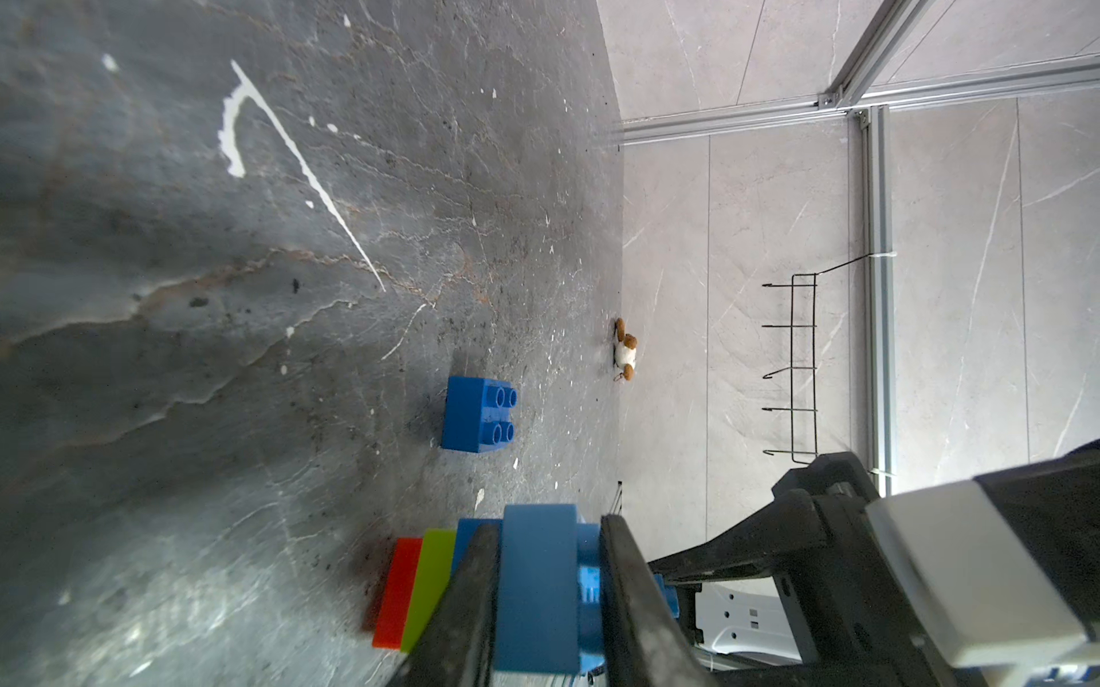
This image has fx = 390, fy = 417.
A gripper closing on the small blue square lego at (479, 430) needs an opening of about 3 cm.
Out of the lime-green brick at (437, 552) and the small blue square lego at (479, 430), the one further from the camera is the small blue square lego.
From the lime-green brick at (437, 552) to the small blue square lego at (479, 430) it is 5 cm.
